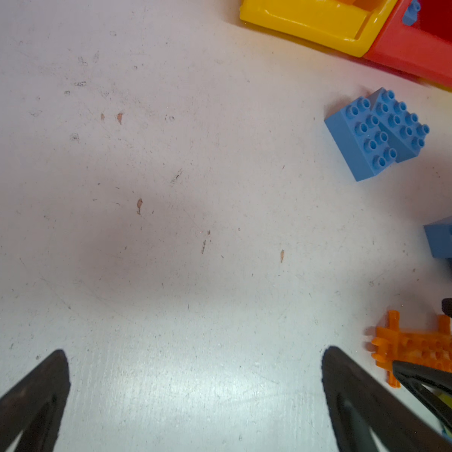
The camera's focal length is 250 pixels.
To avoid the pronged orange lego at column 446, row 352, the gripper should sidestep left.
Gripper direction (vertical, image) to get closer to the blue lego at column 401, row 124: up.
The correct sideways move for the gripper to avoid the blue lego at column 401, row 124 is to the left.
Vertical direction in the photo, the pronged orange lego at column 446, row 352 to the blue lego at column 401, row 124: up.
